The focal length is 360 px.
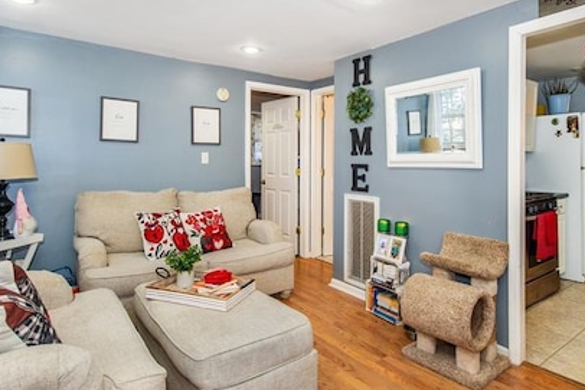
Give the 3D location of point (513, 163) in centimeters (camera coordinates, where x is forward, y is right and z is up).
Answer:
(216, 139, 21)

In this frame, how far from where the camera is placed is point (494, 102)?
2.23 m

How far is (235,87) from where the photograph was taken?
3.88 meters

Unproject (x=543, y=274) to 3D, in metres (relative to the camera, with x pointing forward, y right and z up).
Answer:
(3.12, 2.23, -0.68)

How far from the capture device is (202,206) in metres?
3.36

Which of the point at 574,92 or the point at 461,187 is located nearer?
the point at 461,187

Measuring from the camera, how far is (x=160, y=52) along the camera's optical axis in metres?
3.33

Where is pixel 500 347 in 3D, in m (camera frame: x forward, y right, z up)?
(2.34, 1.35, -0.97)

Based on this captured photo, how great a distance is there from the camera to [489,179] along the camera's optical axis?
231 centimetres

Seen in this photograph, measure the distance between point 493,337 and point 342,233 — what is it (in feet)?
5.12

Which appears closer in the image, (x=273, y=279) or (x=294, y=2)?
(x=294, y=2)

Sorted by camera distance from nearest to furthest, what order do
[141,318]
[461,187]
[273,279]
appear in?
[141,318]
[461,187]
[273,279]

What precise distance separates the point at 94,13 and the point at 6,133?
1192 mm

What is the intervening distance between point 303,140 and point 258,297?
8.52ft

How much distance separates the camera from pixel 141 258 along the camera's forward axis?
9.33 ft

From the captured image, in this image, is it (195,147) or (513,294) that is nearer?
(513,294)

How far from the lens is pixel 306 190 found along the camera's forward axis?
4.40 m

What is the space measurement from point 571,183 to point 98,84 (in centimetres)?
464

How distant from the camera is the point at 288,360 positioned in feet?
5.72

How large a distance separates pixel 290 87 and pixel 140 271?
8.67ft

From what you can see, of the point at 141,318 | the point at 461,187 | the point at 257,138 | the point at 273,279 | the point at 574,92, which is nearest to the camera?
the point at 141,318

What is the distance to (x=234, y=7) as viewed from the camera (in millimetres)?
2281

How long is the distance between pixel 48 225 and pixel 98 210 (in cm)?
45
